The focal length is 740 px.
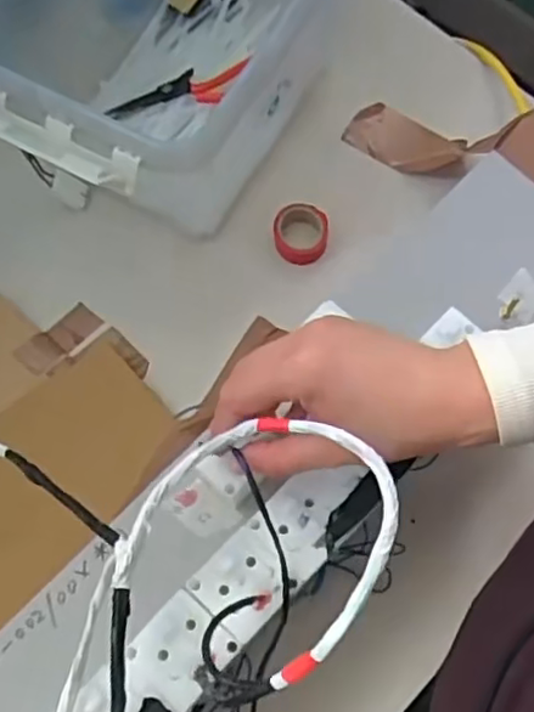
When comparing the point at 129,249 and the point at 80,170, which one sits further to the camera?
the point at 129,249

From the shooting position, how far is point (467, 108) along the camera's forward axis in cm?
64.3

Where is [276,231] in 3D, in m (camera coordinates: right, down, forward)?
(0.008, -0.096, 0.580)

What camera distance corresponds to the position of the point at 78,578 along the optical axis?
1.427 feet

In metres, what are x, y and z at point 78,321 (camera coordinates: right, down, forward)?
(-0.146, -0.026, 0.584)

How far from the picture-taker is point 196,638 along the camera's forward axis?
1.257 ft

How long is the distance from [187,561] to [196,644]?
0.062 metres

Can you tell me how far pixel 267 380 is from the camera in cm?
35.6

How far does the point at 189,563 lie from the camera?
1.431ft

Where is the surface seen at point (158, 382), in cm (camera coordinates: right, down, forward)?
(-7.9, 2.0, 55.0)

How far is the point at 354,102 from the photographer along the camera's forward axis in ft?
2.078

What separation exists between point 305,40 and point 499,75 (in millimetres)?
195

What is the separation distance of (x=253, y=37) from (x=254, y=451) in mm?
433

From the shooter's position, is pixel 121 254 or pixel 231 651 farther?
pixel 121 254

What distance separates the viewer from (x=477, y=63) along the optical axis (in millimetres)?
656

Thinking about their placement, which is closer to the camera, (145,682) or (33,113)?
(145,682)

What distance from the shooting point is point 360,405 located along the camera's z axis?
350 mm

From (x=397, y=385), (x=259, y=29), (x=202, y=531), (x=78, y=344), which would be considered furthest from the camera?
(x=259, y=29)

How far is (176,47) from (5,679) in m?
0.525

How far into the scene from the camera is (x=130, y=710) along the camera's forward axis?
1.214 ft

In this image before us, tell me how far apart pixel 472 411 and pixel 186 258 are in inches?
11.84

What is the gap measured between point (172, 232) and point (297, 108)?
0.139 metres

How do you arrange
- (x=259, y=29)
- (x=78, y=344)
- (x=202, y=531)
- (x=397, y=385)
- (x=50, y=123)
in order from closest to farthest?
(x=397, y=385) < (x=202, y=531) < (x=50, y=123) < (x=78, y=344) < (x=259, y=29)
